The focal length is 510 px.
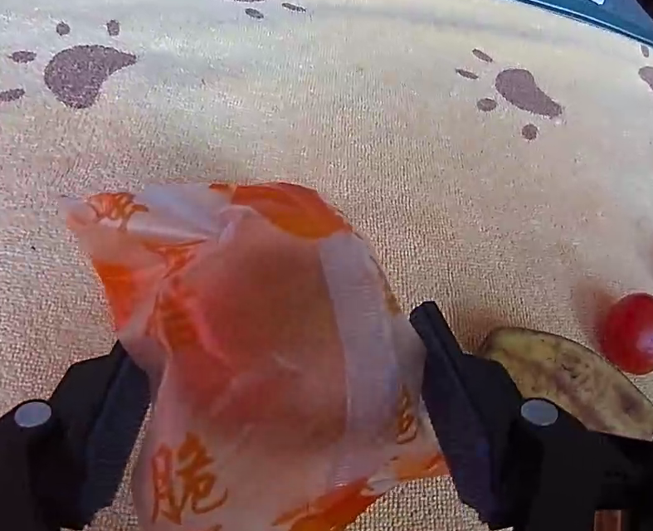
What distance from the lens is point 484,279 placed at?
0.183 meters

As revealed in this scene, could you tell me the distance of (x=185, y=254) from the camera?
0.087 meters

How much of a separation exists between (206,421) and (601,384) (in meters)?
0.116

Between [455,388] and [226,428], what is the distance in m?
0.041

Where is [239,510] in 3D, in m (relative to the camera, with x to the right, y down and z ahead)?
(-0.015, 0.045, 0.084)

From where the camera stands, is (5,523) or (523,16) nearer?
(5,523)

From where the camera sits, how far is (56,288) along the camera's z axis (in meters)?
0.143

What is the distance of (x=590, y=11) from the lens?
353 millimetres

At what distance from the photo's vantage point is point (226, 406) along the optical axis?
0.083 metres

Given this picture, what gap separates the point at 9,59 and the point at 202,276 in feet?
0.592

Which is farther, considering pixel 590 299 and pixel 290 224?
pixel 590 299

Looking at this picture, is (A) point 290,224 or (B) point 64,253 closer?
(A) point 290,224

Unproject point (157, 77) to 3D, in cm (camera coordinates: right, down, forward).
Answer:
(-7.2, -7.9, 19.7)

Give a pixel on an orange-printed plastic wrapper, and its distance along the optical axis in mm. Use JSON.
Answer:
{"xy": [257, 382], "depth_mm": 85}

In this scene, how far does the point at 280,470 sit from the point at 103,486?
31mm

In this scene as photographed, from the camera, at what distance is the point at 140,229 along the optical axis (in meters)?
0.088

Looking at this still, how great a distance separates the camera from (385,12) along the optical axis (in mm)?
269

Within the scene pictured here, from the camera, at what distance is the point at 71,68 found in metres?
0.189
